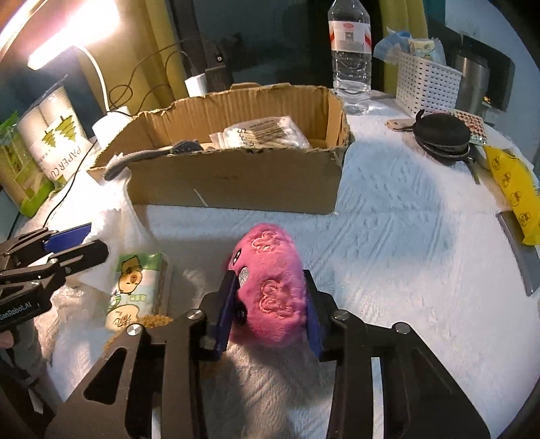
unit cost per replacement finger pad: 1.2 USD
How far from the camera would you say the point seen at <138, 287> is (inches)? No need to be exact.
approx. 5 inches
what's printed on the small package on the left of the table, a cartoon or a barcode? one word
Cartoon
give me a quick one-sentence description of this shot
Black gripper fingers are around a pink plush toy on a white-covered table, with an open cardboard box, a water bottle and assorted clutter around it.
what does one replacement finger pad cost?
One replacement finger pad costs 1.2 USD.
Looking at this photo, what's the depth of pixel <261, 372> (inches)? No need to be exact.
approx. 4 inches
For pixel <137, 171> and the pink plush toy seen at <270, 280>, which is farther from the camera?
pixel <137, 171>
